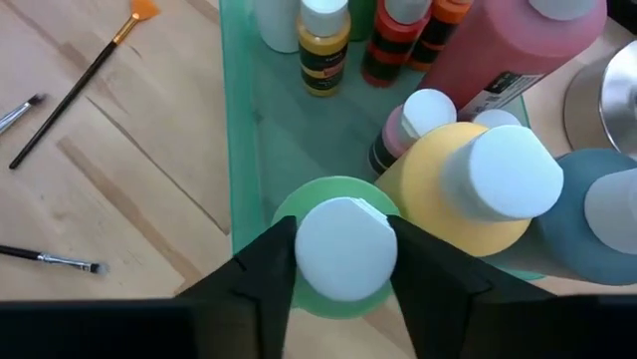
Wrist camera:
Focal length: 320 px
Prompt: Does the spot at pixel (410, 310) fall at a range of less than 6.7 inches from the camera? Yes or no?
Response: Yes

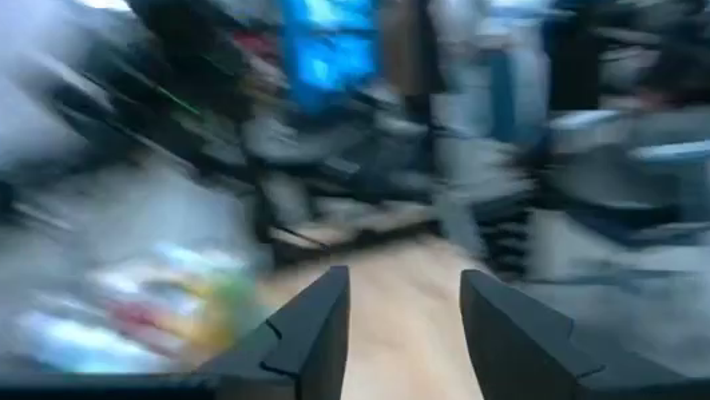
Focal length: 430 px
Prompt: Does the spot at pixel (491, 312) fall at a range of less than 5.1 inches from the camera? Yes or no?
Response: Yes

